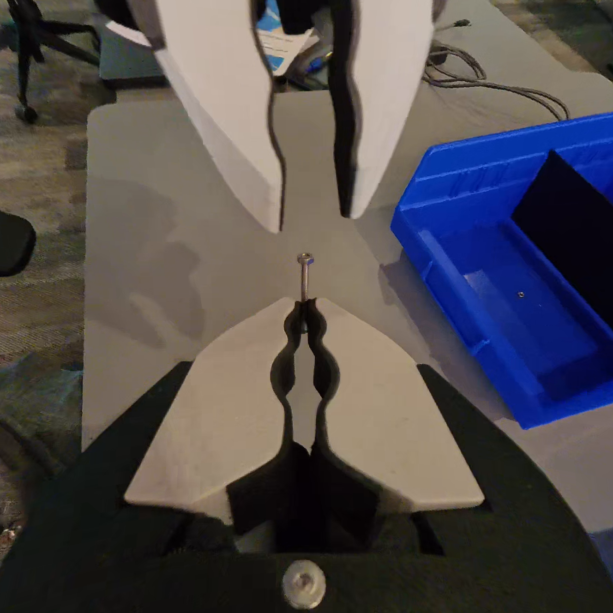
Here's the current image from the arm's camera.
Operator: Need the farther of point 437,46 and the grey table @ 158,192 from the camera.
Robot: Point 437,46
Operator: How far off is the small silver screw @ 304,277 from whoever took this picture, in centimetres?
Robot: 13.9 centimetres
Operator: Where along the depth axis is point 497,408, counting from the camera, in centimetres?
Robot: 28.9 centimetres
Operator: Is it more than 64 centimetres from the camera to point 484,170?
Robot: Nope
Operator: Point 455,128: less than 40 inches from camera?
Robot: Yep
